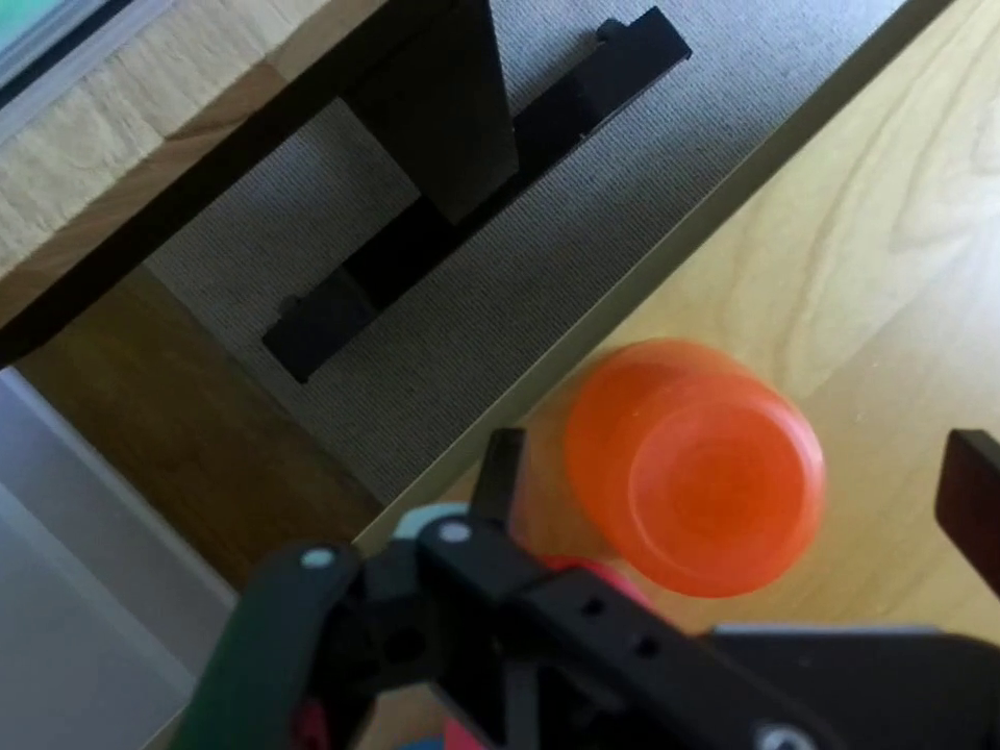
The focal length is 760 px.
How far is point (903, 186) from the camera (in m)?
0.27
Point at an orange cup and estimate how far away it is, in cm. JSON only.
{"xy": [690, 444], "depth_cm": 18.1}
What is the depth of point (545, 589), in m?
0.09
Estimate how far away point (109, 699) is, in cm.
80.3
